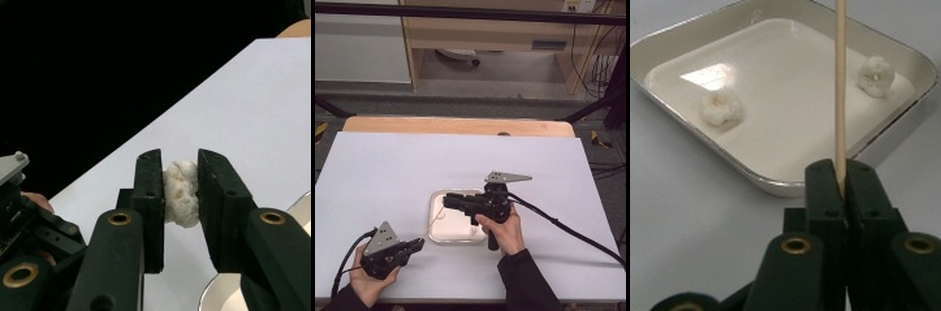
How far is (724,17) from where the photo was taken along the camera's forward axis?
256 mm

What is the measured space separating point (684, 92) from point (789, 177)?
8.8 cm

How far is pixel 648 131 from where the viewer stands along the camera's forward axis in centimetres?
19.5

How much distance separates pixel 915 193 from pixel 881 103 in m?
0.07

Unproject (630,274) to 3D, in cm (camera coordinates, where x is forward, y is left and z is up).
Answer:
(14.0, 6.1, -4.7)

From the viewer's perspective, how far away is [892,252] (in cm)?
6.6

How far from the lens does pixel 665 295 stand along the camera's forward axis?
13.5cm

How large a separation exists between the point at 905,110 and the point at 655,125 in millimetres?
137

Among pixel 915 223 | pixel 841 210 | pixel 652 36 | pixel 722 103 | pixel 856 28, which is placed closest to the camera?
pixel 841 210

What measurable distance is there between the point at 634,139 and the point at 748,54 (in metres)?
0.10

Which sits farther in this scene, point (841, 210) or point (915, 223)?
point (915, 223)

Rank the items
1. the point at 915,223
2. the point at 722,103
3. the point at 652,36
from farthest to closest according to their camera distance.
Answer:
the point at 652,36 → the point at 722,103 → the point at 915,223

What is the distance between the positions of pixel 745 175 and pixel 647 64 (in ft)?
0.37

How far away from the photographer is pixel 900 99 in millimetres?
225

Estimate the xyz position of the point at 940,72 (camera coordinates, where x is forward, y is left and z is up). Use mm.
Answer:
(253, -111, 59)

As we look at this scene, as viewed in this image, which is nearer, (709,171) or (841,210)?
(841,210)

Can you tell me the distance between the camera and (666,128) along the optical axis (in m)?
0.20

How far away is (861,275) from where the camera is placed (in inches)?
2.90

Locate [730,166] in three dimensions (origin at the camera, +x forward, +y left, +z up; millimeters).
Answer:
(182, 28, -6)

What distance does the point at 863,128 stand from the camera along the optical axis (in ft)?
0.67

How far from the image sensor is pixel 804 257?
2.57 inches

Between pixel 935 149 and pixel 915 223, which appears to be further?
pixel 935 149
